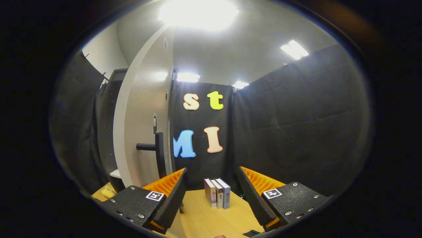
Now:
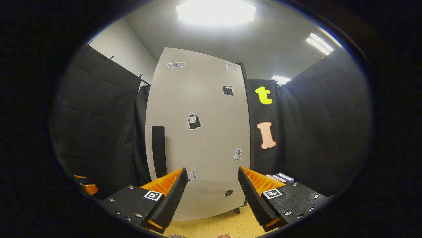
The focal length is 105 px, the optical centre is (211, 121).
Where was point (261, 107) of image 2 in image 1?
[210, 112]
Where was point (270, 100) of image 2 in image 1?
[221, 105]
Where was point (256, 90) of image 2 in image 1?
[208, 95]
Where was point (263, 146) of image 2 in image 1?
[209, 150]
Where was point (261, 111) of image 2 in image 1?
[210, 115]
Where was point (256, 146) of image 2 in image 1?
[202, 150]
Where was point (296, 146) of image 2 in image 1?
[244, 152]
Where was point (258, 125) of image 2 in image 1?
[205, 130]
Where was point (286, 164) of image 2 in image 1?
[234, 169]
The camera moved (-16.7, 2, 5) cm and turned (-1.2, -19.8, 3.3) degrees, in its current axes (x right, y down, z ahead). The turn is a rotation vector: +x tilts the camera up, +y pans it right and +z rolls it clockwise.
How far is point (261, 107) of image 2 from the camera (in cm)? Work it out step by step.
Match in image 1: (210, 112)
Lens distortion: too large to triangulate
Depth ≈ 100.8 cm
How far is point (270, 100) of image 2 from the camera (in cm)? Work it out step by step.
Match in image 1: (221, 105)
Lens distortion: too large to triangulate
Depth ≈ 102.9 cm
